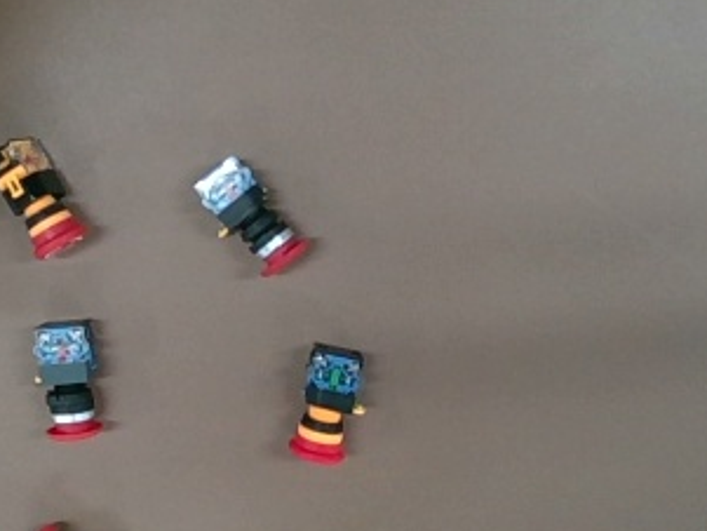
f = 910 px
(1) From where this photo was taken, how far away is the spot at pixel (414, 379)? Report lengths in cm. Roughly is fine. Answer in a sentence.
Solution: The spot at pixel (414, 379) has a depth from the camera of 63 cm.
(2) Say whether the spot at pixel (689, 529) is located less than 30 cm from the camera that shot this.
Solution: no
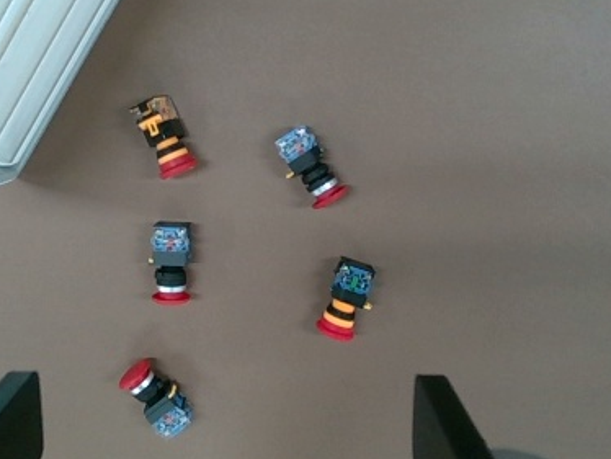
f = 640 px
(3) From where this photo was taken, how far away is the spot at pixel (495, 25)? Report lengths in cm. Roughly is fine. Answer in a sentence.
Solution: The spot at pixel (495, 25) has a depth from the camera of 60 cm.
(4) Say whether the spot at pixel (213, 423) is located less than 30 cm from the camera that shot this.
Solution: no
